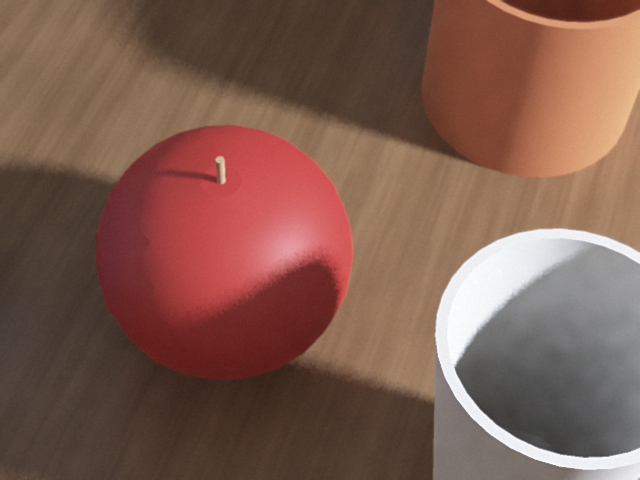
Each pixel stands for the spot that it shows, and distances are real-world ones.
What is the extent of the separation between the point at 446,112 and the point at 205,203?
0.447 feet

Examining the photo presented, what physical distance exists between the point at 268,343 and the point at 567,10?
8.37 inches

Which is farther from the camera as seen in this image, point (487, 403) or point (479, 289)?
point (487, 403)

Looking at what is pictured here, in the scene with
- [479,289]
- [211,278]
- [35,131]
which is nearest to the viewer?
[479,289]

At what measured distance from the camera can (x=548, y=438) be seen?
39.0 cm

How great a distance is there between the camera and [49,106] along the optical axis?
471 millimetres

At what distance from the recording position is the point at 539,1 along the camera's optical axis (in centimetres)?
49.1

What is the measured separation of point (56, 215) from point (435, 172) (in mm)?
143

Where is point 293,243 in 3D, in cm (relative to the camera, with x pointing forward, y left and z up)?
(35.6, 0.8, -0.1)

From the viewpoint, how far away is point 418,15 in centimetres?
50.6

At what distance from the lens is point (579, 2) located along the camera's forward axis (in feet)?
1.586

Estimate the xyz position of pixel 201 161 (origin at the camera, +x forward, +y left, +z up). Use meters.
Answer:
(0.363, 0.036, 0.024)

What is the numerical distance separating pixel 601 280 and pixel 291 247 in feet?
0.294

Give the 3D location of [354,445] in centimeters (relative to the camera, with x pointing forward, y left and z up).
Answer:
(39.3, -1.1, -6.7)

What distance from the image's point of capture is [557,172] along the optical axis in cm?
45.8

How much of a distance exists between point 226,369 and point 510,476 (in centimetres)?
10.4

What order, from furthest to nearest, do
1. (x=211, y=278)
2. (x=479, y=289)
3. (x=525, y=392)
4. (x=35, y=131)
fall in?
(x=35, y=131)
(x=525, y=392)
(x=211, y=278)
(x=479, y=289)

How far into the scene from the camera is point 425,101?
1.555 feet

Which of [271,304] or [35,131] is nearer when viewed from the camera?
[271,304]

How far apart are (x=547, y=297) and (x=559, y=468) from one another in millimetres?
68

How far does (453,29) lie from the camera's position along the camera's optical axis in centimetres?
42.5

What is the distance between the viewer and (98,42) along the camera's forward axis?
49.1cm

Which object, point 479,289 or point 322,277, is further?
point 322,277
